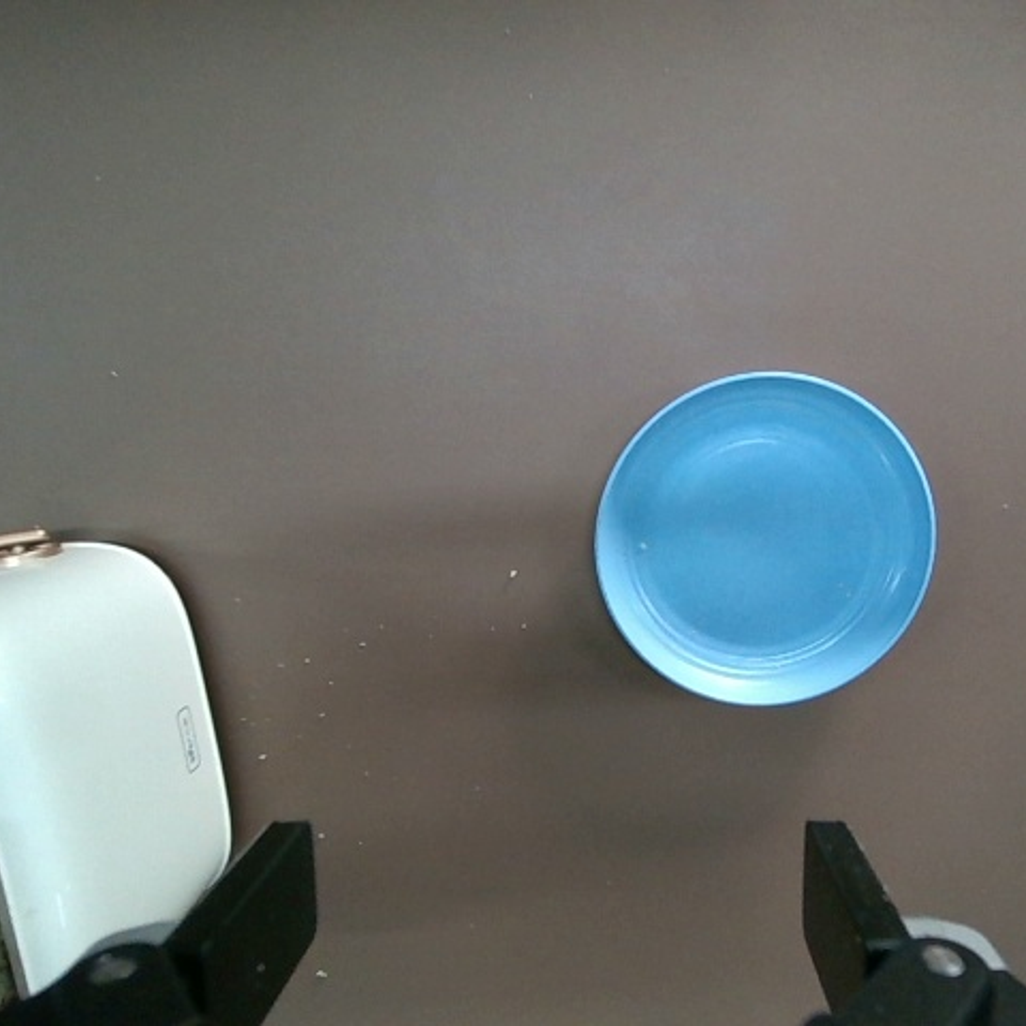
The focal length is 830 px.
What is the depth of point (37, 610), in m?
0.386
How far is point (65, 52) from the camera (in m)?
0.445
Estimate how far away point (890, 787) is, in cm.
53.5
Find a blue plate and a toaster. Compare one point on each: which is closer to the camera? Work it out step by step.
Blue plate: pixel (766, 537), depth: about 49.9 cm
Toaster: pixel (75, 729), depth: about 37.9 cm
Compare the depths: 37.9 < 49.9
Answer: toaster
